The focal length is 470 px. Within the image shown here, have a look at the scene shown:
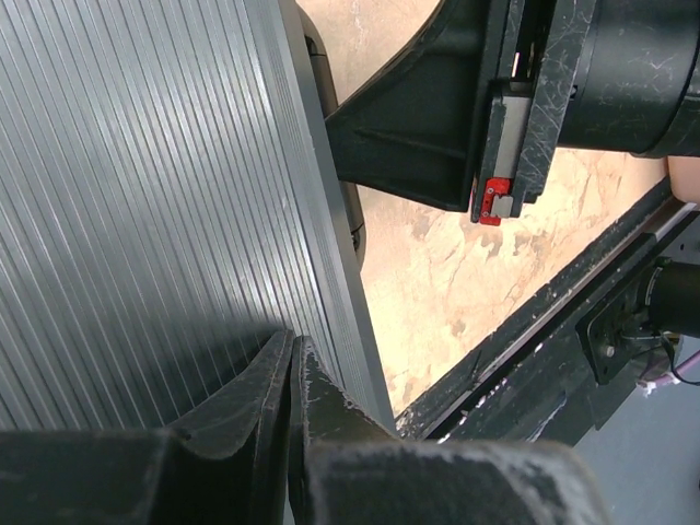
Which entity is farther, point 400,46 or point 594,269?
point 594,269

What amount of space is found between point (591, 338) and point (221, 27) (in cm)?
38.7

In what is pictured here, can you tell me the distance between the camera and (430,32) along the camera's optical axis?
16.3 cm

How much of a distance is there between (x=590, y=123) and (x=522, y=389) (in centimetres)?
26.9

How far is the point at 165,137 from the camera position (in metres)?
0.12

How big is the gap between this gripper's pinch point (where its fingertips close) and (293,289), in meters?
0.02

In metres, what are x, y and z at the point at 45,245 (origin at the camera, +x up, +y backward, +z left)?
(0.004, -0.112, 0.076)

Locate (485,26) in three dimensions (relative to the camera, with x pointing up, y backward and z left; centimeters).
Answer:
(7.7, -15.7, -4.4)

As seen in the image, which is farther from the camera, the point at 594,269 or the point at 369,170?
the point at 594,269

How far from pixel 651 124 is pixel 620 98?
0.01m

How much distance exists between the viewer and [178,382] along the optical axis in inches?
5.34

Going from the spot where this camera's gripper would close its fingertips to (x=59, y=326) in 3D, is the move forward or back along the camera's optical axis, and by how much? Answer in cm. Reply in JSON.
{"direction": "back", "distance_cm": 3.1}

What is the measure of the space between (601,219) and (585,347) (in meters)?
0.11

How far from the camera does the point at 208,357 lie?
5.49 inches

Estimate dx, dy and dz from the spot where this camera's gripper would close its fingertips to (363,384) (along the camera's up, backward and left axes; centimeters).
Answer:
(-1.9, -2.6, -2.3)

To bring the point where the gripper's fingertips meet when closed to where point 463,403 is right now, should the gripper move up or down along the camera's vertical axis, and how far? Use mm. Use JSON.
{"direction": "down", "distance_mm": 79}

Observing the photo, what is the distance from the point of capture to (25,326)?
11.2 cm

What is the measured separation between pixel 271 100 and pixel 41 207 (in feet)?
0.23

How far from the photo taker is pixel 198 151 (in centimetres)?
12.9

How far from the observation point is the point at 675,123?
0.16m

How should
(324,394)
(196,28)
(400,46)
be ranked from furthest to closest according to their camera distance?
(400,46) > (196,28) > (324,394)

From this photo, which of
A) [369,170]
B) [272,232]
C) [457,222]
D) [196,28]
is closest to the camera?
[196,28]

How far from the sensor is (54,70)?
0.11m

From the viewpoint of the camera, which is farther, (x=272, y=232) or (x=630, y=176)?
(x=630, y=176)

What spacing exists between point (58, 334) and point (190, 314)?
34 millimetres

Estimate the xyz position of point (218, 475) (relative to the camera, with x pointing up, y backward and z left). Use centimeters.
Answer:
(-2.0, -4.3, 1.2)

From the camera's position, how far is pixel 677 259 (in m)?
0.46
